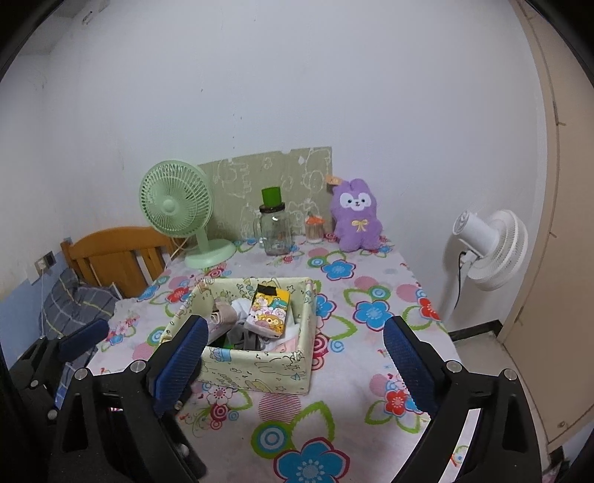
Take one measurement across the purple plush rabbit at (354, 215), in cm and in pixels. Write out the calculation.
Physical size ≈ 12.0 cm
Edges: (335, 219), (376, 212)
Apparent size = √((376 - 335)² + (219 - 212)²) = 42 px
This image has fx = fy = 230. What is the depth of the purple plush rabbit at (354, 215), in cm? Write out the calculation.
Depth = focal length × physical size / apparent size = 230 × 12.0 / 42 = 65.7 cm
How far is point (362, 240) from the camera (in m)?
0.61
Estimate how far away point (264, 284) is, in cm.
36.6
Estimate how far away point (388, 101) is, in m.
0.55
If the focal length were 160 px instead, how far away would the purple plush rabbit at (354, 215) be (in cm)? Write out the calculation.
Depth = focal length × physical size / apparent size = 160 × 12.0 / 42 = 45.7 cm
